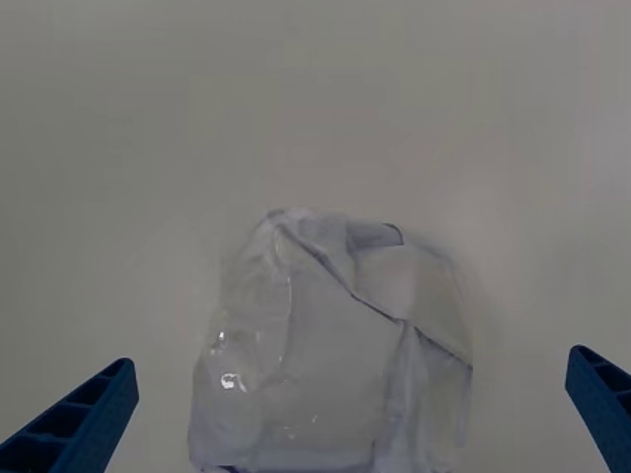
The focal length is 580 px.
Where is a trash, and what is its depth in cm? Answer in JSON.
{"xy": [334, 380], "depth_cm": 11.9}
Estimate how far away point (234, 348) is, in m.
0.122
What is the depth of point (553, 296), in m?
0.184
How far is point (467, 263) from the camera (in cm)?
18.7
